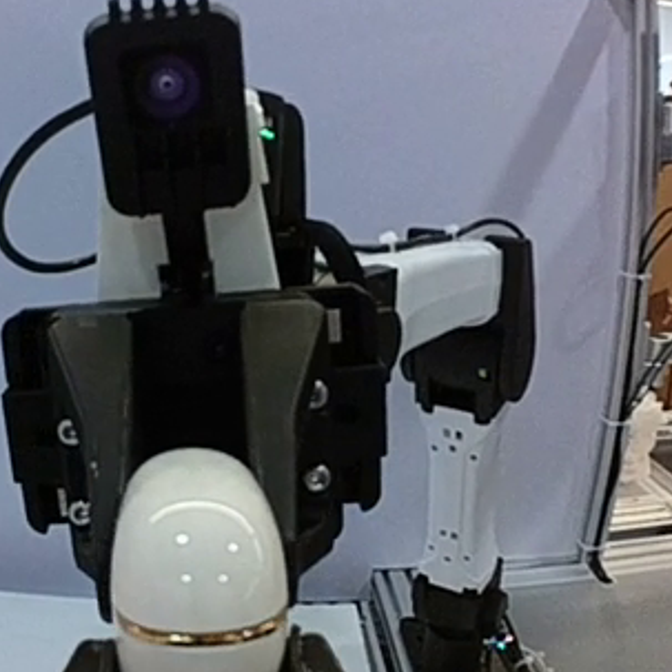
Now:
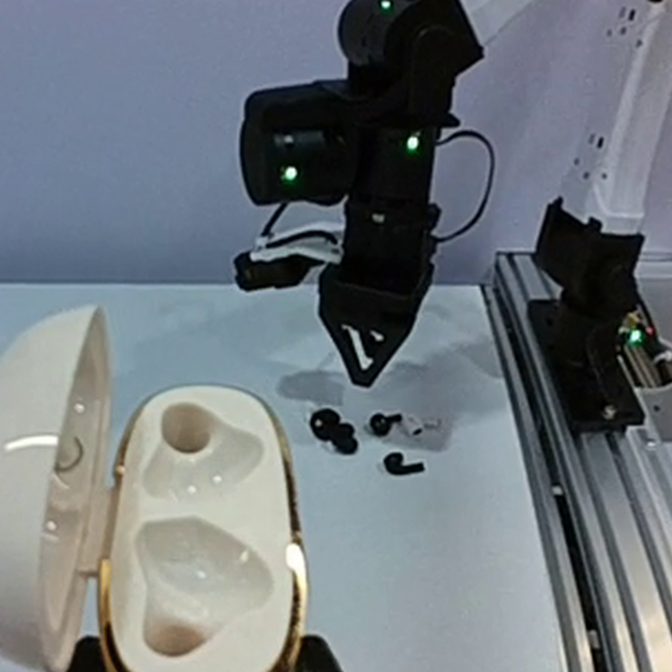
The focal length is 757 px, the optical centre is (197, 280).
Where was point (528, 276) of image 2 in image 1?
[402, 593]
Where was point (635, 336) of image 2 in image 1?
[498, 645]
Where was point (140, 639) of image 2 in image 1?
moved
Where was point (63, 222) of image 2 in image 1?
out of view
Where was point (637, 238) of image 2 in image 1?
[496, 574]
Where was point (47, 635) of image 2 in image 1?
moved
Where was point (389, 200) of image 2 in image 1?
hidden
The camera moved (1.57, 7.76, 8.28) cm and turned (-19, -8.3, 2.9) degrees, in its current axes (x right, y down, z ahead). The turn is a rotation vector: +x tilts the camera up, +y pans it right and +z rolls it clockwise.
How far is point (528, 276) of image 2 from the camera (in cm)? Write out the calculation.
Same point in image 1: (402, 593)
Lens distortion: too large to triangulate
Estimated depth: about 78.9 cm
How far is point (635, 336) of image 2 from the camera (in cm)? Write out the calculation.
Same point in image 1: (498, 645)
Lens distortion: too large to triangulate
Estimated depth: about 63.3 cm
